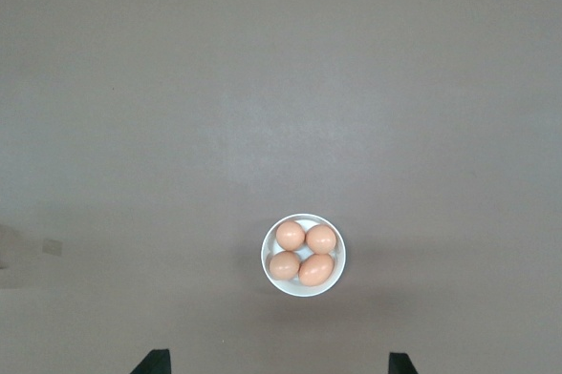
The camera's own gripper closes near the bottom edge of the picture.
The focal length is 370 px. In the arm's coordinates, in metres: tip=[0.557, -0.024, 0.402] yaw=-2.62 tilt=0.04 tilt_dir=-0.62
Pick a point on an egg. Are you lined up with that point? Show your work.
Egg: at (316, 269)
Where the gripper would land: (301, 246)
Offset right in the picture ≈ 0.021 m
Offset up in the picture ≈ -0.030 m
Picture right, in the arm's axes = (cos(yaw), sin(yaw)) = (cos(-2.62), sin(-2.62)) = (-0.867, -0.498)
Picture up, in the arm's axes = (-sin(yaw), cos(yaw)) = (0.498, -0.867)
Move = offset right * picture right + offset up * picture up = 0.021 * (-0.867, -0.498) + (-0.030) * (0.498, -0.867) = (-0.033, 0.016) m
Goal = tip + move = (0.557, -0.024) + (-0.033, 0.016) = (0.524, -0.008) m
Distance to move = sqrt((-0.033)^2 + 0.016^2) = 0.037 m
Lined up (within 0.02 m)? 0.037 >= 0.02, so no
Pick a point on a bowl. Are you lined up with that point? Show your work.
Bowl: at (291, 286)
Where the gripper would land: (301, 246)
Offset right in the picture ≈ -0.017 m
Offset up in the picture ≈ -0.057 m
Picture right, in the arm's axes = (cos(yaw), sin(yaw)) = (cos(-2.62), sin(-2.62)) = (-0.867, -0.498)
Picture up, in the arm's axes = (-sin(yaw), cos(yaw)) = (0.498, -0.867)
Move = offset right * picture right + offset up * picture up = -0.017 * (-0.867, -0.498) + (-0.057) * (0.498, -0.867) = (-0.014, 0.058) m
Goal = tip + move = (0.557, -0.024) + (-0.014, 0.058) = (0.543, 0.034) m
Distance to move = sqrt((-0.014)^2 + 0.058^2) = 0.060 m
Lined up (within 0.02 m)? 0.060 >= 0.02, so no
